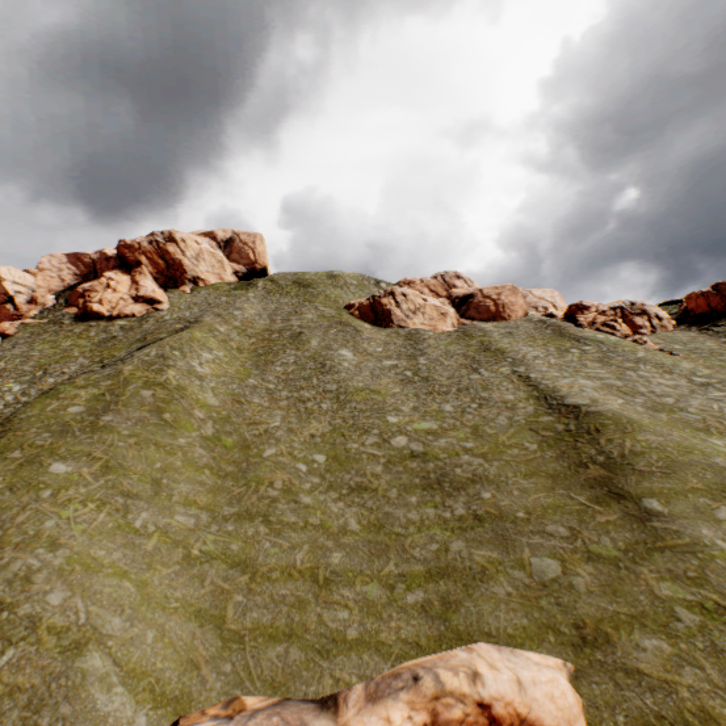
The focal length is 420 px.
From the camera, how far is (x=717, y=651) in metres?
13.5

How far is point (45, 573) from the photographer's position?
51.3ft

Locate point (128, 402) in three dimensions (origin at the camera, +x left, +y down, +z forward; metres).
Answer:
(16.94, 2.81, 29.94)

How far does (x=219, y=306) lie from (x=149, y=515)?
45784 millimetres

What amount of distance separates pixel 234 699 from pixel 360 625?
17.8ft

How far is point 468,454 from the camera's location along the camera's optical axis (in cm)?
2710

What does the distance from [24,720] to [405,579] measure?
13.0 m

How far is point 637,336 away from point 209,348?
1830 inches

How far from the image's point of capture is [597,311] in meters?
55.3

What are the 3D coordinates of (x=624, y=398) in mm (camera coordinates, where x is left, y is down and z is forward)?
(-18888, 2526, 31013)

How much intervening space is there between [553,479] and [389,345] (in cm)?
2838

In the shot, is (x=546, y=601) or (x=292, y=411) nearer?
(x=546, y=601)

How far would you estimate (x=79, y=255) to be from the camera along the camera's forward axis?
70486 millimetres

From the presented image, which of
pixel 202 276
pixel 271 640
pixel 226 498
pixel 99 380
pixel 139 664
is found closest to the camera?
pixel 139 664

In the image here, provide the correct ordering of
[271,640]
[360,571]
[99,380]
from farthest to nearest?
[99,380] > [360,571] > [271,640]

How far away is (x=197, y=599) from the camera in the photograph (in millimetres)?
16921

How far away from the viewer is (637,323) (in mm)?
52995

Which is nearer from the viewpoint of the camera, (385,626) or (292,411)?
(385,626)

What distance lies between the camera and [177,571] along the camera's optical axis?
18.0 metres

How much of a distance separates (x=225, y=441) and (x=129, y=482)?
7.45 m

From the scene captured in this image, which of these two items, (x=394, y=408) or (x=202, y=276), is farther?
(x=202, y=276)

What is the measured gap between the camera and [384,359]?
46.0m

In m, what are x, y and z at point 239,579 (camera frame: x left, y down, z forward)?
(5.36, 9.36, 18.39)
